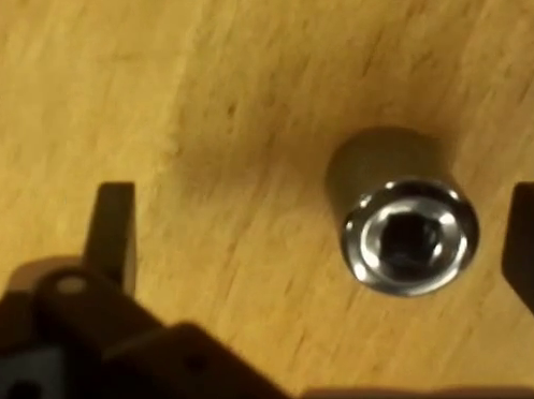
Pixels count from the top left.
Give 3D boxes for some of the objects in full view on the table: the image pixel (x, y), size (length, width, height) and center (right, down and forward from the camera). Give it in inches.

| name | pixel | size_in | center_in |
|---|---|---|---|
| silver metal socket | [406, 227] | [1.1, 1.0, 1.0] | [1.0, 0.0, 6.6] |

